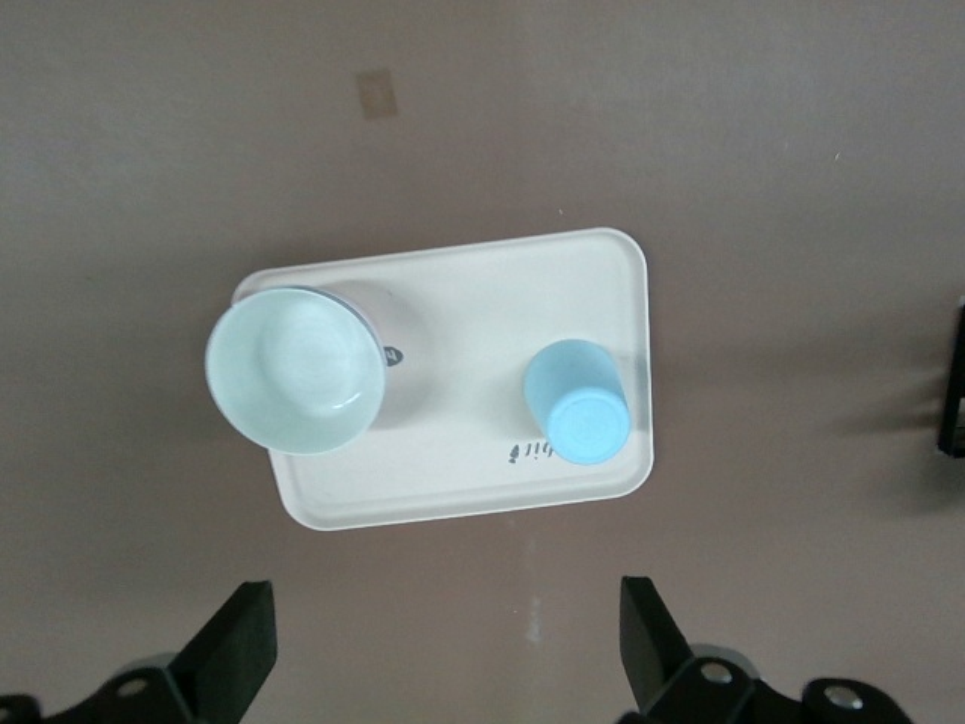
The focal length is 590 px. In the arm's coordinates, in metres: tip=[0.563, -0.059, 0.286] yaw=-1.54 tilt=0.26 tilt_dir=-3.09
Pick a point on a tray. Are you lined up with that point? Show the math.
Tray: at (454, 445)
Going straight down, the gripper lands at: (470, 318)
Gap right in the picture ≈ -0.016 m
Gap up in the picture ≈ -0.106 m
Picture right, in the arm's axes = (cos(yaw), sin(yaw)) = (cos(-1.54), sin(-1.54)) = (0.031, -1.000)
Picture up, in the arm's axes = (-sin(yaw), cos(yaw)) = (1.000, 0.031)
Move = gap right × picture right + gap up × picture up = -0.016 × (0.031, -1.000) + (-0.106) × (1.000, 0.031) = (-0.106, 0.013) m
Goal = tip + move = (0.563, -0.059) + (-0.106, 0.013) = (0.457, -0.046) m
Length of the move = √((-0.106)² + 0.013²) = 0.107 m
Lined up (within 0.02 m)? 0.107 ≥ 0.02, so no
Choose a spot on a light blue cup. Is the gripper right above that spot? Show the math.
Light blue cup: at (570, 380)
Going straight down, the gripper lands at: (470, 318)
Gap right in the picture ≈ 0.065 m
Gap up in the picture ≈ -0.023 m
Picture right, in the arm's axes = (cos(yaw), sin(yaw)) = (cos(-1.54), sin(-1.54)) = (0.031, -1.000)
Picture up, in the arm's axes = (-sin(yaw), cos(yaw)) = (1.000, 0.031)
Move = gap right × picture right + gap up × picture up = 0.065 × (0.031, -1.000) + (-0.023) × (1.000, 0.031) = (-0.021, -0.066) m
Goal = tip + move = (0.563, -0.059) + (-0.021, -0.066) = (0.542, -0.125) m
Length of the move = √((-0.021)² + (-0.066)²) = 0.069 m
Lined up (within 0.02 m)? 0.069 ≥ 0.02, so no
